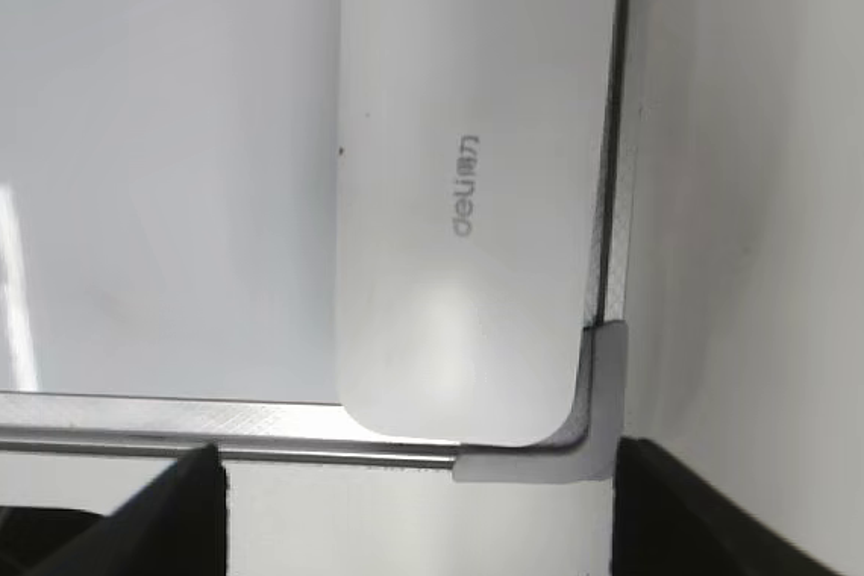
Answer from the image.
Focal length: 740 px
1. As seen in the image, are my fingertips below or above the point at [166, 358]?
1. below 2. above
1
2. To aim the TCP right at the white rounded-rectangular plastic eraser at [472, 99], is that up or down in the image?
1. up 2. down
1
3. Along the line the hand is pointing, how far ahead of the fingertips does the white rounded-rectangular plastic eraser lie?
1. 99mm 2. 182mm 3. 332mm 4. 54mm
1
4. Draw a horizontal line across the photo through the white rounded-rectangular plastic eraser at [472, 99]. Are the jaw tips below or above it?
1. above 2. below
2
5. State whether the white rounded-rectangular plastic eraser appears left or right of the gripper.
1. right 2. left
1
